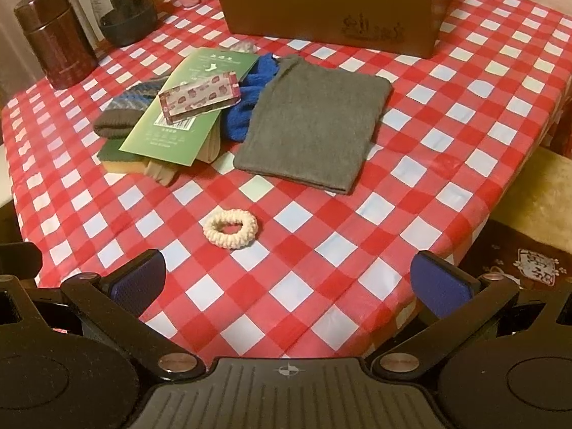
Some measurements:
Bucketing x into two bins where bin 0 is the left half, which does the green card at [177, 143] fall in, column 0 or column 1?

column 0

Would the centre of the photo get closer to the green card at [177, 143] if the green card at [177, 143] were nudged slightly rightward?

yes

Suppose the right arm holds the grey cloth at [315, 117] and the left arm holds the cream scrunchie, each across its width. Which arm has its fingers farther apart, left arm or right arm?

right arm

